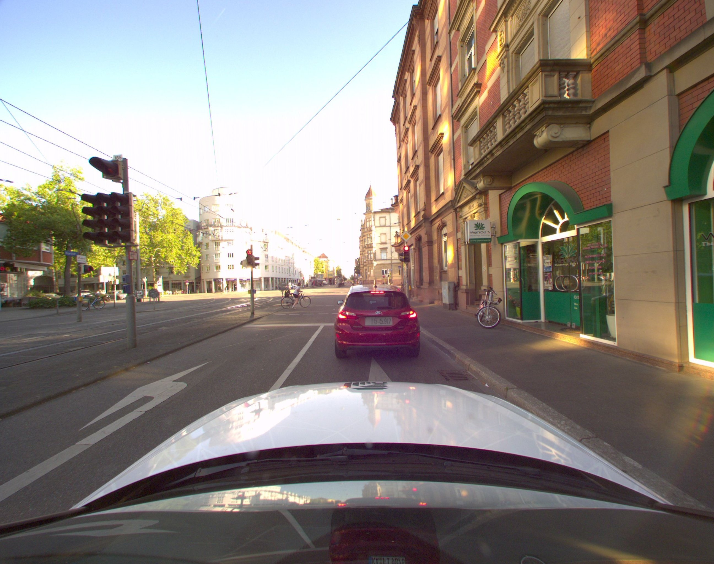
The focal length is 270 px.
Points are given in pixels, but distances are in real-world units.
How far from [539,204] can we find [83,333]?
46.2ft

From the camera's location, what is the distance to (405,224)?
21.2 metres

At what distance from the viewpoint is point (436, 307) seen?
13.4 meters

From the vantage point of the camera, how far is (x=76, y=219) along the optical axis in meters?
22.6

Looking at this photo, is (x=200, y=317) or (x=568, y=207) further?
(x=200, y=317)

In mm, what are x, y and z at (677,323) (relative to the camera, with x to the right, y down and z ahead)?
(4537, 614, 3840)

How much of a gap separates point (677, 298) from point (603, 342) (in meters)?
1.38

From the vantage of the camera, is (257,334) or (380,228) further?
(380,228)

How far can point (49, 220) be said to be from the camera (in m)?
21.3

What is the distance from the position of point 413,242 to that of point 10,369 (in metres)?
17.5

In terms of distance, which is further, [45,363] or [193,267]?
[193,267]

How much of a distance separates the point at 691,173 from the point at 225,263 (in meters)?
70.0

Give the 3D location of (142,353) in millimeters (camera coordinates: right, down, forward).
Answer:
(-4626, 1522, 5629)

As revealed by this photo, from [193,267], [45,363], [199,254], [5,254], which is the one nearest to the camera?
[45,363]

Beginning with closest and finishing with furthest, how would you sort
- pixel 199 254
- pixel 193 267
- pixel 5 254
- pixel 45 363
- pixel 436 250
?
1. pixel 45 363
2. pixel 436 250
3. pixel 5 254
4. pixel 199 254
5. pixel 193 267

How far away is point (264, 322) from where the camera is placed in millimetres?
10395

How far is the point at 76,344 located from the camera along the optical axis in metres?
6.93

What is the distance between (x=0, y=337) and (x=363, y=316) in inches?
484

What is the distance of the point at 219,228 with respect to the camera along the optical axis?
206 feet

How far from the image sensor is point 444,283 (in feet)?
40.3

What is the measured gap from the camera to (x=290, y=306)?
51.8ft

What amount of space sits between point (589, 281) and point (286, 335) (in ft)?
23.8

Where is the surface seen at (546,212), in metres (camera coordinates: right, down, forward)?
(4.86, -1.77, 7.03)
